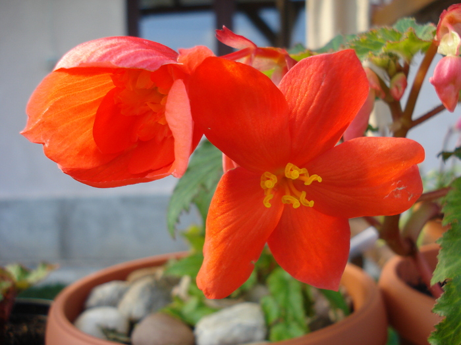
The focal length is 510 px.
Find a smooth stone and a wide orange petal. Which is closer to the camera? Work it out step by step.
Smooth stone: at (102, 321), depth ≈ 31.6 cm
Wide orange petal: at (235, 232), depth ≈ 16.4 cm
Comparison: 16.4 < 31.6
Closer: wide orange petal
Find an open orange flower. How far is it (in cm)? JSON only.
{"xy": [294, 168], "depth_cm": 16.9}
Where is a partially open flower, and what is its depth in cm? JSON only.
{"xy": [116, 112], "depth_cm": 17.3}
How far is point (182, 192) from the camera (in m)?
0.281
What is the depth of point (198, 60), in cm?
15.6
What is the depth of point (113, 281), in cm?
37.0
